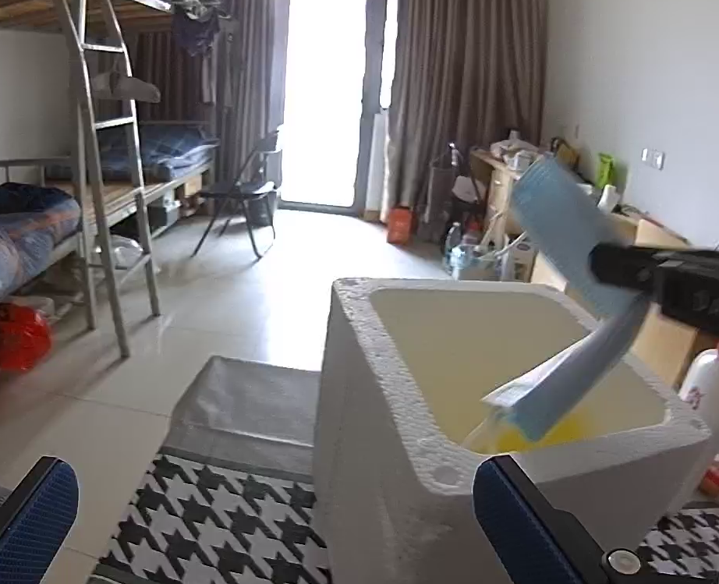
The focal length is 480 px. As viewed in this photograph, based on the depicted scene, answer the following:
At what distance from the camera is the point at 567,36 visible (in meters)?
2.873

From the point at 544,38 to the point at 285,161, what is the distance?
2377mm

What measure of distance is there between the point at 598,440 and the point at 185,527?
262mm

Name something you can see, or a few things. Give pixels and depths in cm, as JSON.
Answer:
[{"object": "blue face mask", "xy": [586, 369], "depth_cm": 19.0}, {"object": "foam box", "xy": [396, 479], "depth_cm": 17.3}]

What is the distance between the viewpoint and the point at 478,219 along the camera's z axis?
3.100 metres

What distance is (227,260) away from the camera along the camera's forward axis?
2757mm

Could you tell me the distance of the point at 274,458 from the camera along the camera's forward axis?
0.365m

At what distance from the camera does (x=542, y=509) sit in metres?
0.089

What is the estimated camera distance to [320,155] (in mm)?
3775

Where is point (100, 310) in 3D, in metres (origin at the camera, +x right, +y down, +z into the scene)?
(-1.178, 0.077, 1.978)

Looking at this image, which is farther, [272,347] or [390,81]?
[390,81]

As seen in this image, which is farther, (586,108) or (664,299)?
(586,108)

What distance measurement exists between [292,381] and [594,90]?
2942 millimetres

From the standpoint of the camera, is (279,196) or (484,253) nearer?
(484,253)

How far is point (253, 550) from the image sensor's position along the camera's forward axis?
0.279m

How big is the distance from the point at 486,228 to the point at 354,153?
1.355m

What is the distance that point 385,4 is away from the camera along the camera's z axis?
10.848 feet

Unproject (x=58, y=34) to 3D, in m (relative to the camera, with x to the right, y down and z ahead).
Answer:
(-1.958, -1.839, 2.481)
